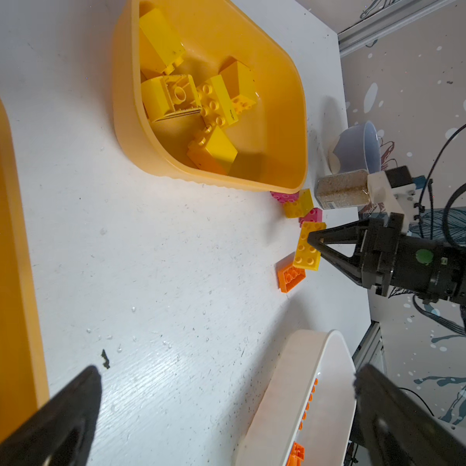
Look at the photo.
Is the yellow block at (308, 254) less than 57 centimeters from the gripper's fingertips? (yes/no)
yes
